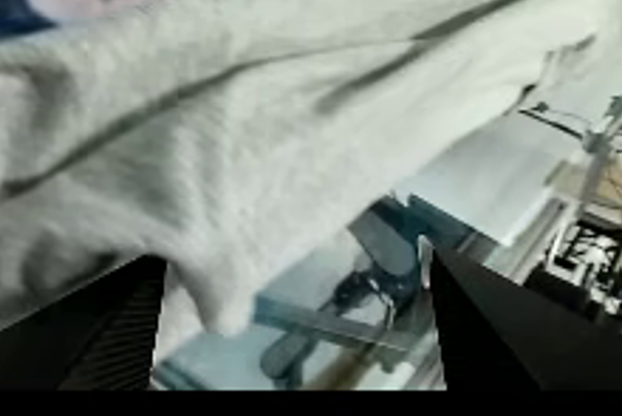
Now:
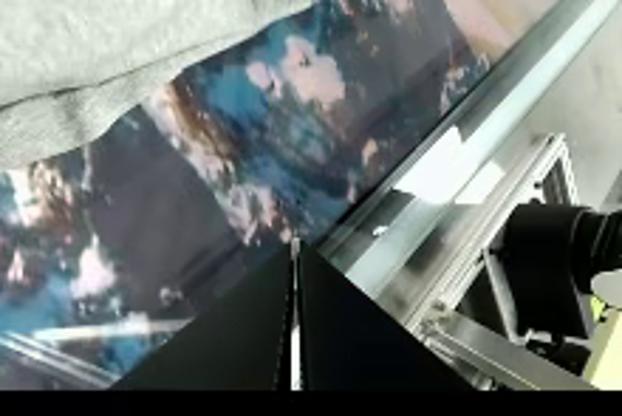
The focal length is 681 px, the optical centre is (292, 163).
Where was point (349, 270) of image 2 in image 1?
[428, 330]
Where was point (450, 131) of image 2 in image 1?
[517, 200]
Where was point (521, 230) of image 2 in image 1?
[531, 296]
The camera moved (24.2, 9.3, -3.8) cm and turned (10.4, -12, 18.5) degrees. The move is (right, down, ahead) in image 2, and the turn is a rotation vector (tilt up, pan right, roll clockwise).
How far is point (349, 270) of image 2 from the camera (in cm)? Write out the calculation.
Match in image 1: (428, 330)
Lens distortion: small
Without the rotation = (428, 330) rotated by (-10.4, 12, -18.5) degrees = (672, 400)
Parallax in x = 672 - 349 = 323 px
Pixels from centre = 672 - 292 = 380 px
Depth = (focal length * move right - pixels from centre * move ahead) / parallax = (681 * 24.2 - 380 * (-3.8)) / 323 = (16480.2 - (-1444)) / 323 = 17924.2 / 323 = 55.5 cm
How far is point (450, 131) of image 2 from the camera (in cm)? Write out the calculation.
Match in image 1: (517, 200)
Lens distortion: small
Without the rotation = (517, 200) rotated by (-10.4, 12, -18.5) degrees = (715, 227)
Parallax in x = 715 - 450 = 265 px
Pixels from centre = 715 - 292 = 423 px
Depth = (focal length * move right - pixels from centre * move ahead) / parallax = (681 * 24.2 - 423 * (-3.8)) / 265 = (16480.2 - (-1607.4)) / 265 = 18087.6 / 265 = 68.3 cm
